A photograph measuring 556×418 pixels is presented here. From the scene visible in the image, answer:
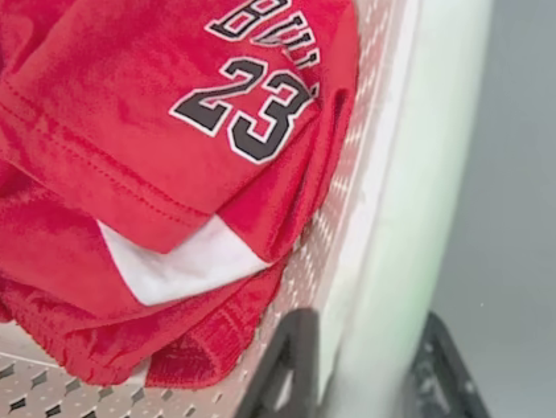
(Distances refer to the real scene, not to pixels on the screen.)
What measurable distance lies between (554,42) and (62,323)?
291mm

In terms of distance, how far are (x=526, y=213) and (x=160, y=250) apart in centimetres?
22.6

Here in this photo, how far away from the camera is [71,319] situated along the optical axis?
24.4cm

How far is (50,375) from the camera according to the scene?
266 millimetres

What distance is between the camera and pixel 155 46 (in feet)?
0.77

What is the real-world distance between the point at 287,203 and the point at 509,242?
0.615 ft

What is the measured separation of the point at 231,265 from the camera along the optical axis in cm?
23.0

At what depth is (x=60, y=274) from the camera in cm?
24.2

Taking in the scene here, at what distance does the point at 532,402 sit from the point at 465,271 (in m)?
0.09

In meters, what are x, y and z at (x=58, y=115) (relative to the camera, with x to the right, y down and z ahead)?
(-0.073, -0.030, 0.230)

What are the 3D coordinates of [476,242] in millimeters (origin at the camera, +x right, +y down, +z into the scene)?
(114, 19, 365)

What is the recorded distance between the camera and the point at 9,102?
0.23 metres

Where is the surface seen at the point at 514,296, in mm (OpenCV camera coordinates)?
(137, 50, 363)

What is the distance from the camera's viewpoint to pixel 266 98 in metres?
0.23

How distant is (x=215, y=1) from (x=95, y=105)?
5.6 centimetres

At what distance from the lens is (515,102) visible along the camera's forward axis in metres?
0.36

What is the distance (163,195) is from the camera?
0.732 ft

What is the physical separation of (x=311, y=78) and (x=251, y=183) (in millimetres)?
43
